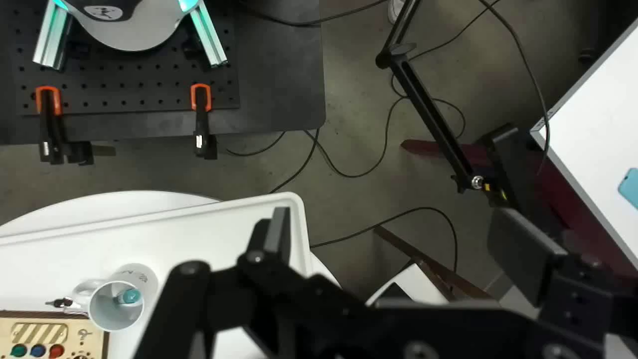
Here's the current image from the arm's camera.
extra camera distance the spot at pixel (318, 49) compared to the spot at pixel (284, 279) = 49.2 cm
which nearer the spot at pixel (514, 271) vs the spot at pixel (92, 93) = The spot at pixel (514, 271)
the spot at pixel (410, 72) distance to camera = 51.4 cm
the spot at pixel (316, 324) range from camera = 8.5 cm
